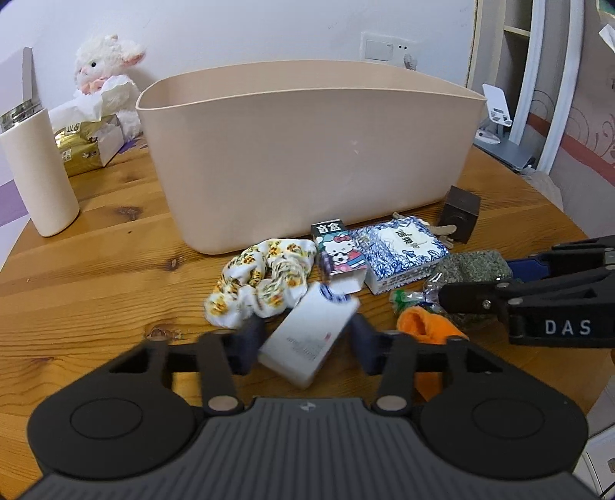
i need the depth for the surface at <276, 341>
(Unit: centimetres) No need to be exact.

14 centimetres

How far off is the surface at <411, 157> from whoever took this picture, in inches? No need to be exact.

8 inches

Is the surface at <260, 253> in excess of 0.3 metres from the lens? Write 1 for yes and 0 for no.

0

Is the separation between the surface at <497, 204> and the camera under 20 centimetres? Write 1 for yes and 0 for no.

0

